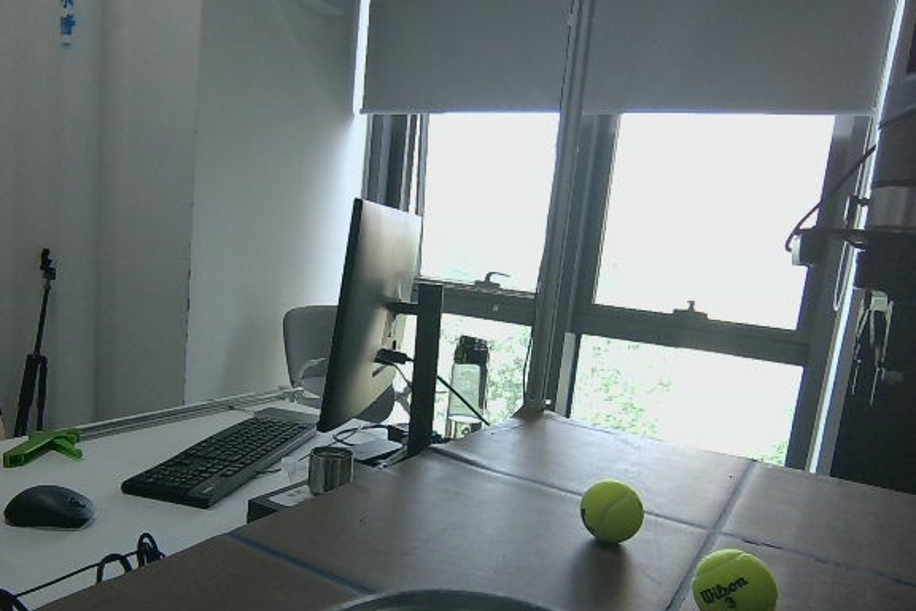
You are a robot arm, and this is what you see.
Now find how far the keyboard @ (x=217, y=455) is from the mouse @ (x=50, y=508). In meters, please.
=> ~0.32m.
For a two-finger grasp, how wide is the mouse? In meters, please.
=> ~0.06m.
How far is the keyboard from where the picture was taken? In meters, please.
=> ~1.23m.
